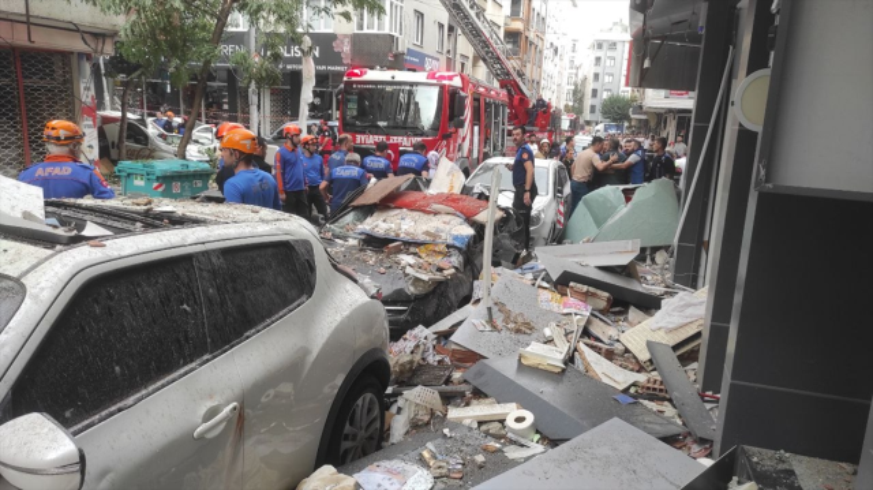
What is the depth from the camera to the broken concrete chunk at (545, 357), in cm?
485.4
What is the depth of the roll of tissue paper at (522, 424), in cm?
414.5
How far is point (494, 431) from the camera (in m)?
4.23
